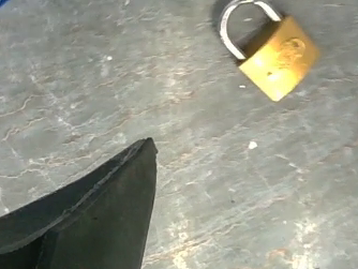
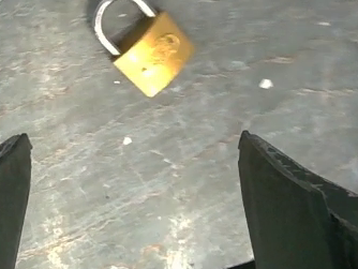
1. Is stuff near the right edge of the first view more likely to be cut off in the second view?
no
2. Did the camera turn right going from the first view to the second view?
yes
